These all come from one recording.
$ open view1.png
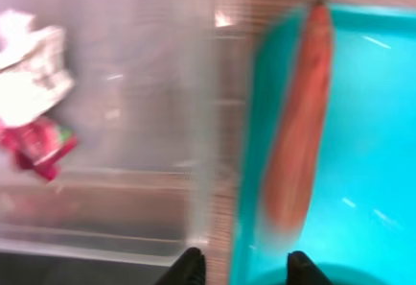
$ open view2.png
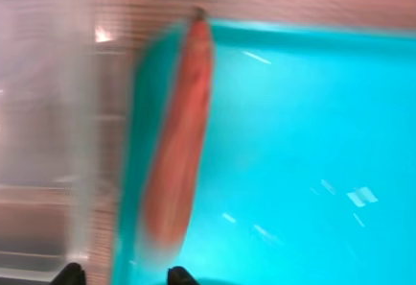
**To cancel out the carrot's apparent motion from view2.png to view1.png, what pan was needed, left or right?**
right

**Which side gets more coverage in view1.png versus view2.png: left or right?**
left

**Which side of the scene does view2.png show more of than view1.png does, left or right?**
right

